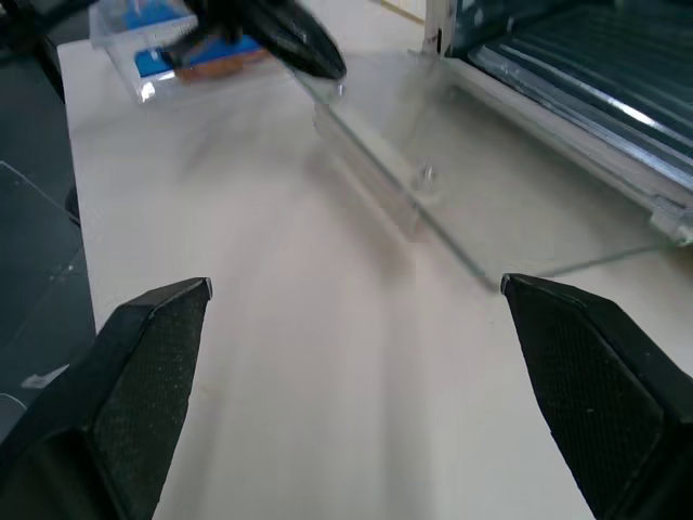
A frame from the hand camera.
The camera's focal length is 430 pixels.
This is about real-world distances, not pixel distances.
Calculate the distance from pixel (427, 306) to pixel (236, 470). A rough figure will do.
about 12 centimeters

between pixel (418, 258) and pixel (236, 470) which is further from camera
pixel (418, 258)

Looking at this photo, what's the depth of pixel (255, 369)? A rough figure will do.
about 20 centimeters

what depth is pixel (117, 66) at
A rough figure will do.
about 37 centimeters

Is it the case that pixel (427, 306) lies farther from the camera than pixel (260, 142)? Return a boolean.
false

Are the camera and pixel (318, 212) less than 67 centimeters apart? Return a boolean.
true

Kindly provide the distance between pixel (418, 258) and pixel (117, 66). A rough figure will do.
about 32 centimeters

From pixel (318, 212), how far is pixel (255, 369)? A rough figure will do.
about 11 centimeters

